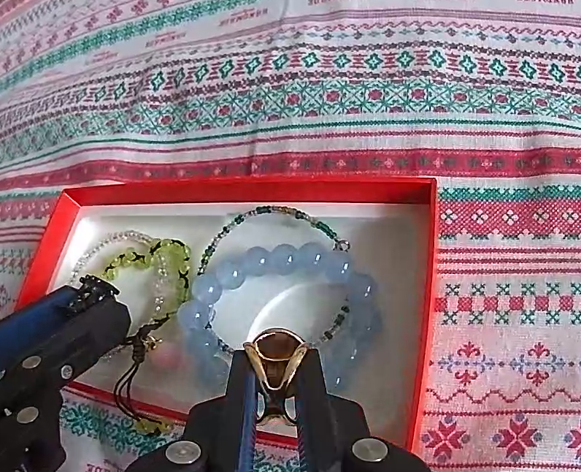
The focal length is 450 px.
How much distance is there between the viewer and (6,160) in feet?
1.08

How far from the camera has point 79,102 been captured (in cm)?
30.1

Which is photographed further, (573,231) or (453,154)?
(453,154)

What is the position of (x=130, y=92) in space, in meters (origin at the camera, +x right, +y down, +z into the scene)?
(-0.114, -0.104, 0.296)

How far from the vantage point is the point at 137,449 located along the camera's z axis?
0.605 ft

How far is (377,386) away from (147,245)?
0.12 metres

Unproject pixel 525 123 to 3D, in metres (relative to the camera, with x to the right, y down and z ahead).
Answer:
(0.117, -0.057, 0.197)

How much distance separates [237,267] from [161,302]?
3.7 cm

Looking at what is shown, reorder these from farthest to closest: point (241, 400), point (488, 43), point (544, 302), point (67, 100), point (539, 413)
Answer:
1. point (67, 100)
2. point (488, 43)
3. point (544, 302)
4. point (539, 413)
5. point (241, 400)

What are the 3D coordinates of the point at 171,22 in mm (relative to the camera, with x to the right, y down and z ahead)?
(-98, -180, 338)

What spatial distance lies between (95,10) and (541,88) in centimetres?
39.3

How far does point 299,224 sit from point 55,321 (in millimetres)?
110

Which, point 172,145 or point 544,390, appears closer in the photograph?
point 544,390

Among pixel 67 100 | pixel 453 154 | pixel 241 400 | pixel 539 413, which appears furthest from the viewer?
pixel 67 100

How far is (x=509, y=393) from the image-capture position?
155 mm

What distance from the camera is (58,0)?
0.40 metres

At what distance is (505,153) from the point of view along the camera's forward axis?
0.648ft

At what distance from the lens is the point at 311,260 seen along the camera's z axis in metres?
0.16

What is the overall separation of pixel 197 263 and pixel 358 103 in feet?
0.38

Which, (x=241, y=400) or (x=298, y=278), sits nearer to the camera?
(x=241, y=400)

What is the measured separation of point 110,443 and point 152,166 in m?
0.16

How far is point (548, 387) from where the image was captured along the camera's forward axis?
14.9cm

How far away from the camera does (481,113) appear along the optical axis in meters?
0.20
